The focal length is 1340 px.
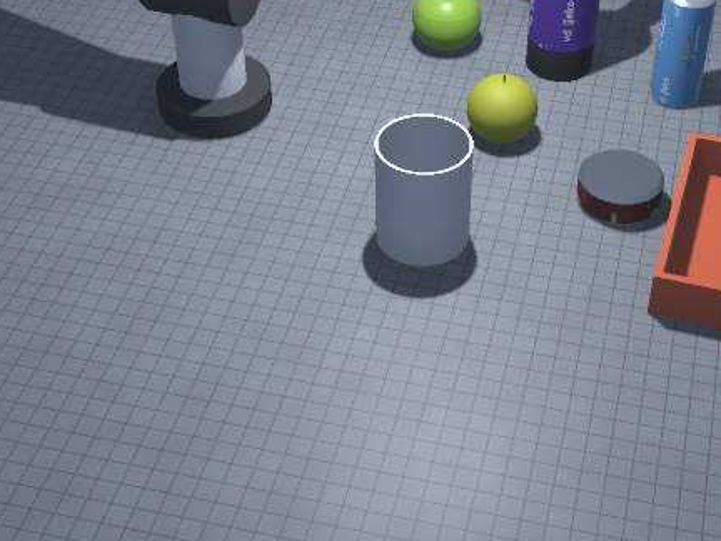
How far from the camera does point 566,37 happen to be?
1.460 meters

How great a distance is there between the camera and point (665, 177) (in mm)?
1375

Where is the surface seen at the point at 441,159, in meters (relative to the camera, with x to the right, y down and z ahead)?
(0.079, -0.108, 1.302)

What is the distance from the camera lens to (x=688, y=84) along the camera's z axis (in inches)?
56.56

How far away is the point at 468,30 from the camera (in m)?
1.510

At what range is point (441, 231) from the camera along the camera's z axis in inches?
49.51

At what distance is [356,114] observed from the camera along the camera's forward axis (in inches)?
57.61

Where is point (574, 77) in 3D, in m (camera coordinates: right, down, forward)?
(0.241, -0.217, 1.500)

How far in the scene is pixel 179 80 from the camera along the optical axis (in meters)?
1.454

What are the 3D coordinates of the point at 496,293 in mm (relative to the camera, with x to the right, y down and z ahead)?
(127, 21, 1256)

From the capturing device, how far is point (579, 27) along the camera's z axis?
1.455 meters

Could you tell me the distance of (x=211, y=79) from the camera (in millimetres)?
1411
